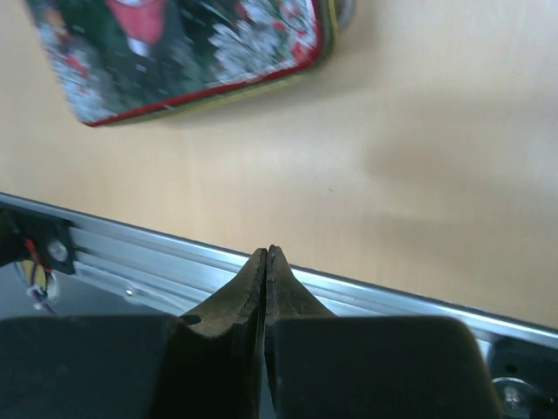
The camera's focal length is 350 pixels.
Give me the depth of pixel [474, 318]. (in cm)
Approx. 21.0 centimetres
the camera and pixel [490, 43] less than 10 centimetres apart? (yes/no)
No
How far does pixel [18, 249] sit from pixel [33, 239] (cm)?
Approx. 2.1 centimetres
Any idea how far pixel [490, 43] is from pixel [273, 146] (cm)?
Approx. 13.0 centimetres
